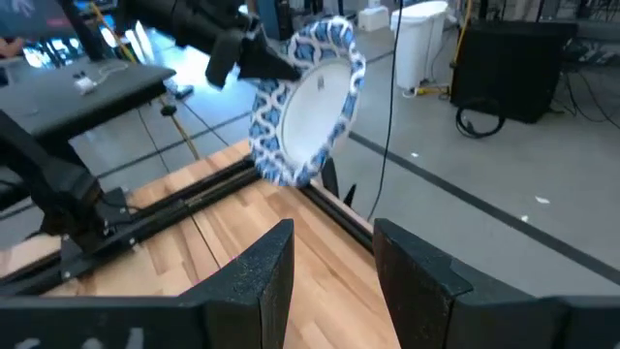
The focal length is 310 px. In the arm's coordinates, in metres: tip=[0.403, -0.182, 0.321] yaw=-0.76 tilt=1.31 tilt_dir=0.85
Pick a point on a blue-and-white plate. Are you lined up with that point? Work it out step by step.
Blue-and-white plate: at (304, 110)
Going straight down, the gripper lands: below the image
Gap right in the image ≈ -0.027 m
Gap up in the image ≈ 0.293 m
Image right, in the arm's axes = (cos(yaw), sin(yaw)) = (cos(-0.76), sin(-0.76)) = (0.725, -0.689)
Image up, in the arm's axes = (-sin(yaw), cos(yaw)) = (0.689, 0.725)
Move = gap right * image right + gap up * image up = -0.027 * (0.725, -0.689) + 0.293 * (0.689, 0.725) = (0.182, 0.231) m
Target = tip + move = (0.403, -0.182) + (0.182, 0.231) = (0.585, 0.049) m
Length of the move = sqrt(0.182^2 + 0.231^2) = 0.294 m
Lined up (within 0.02 m)? 0.294 >= 0.02, so no
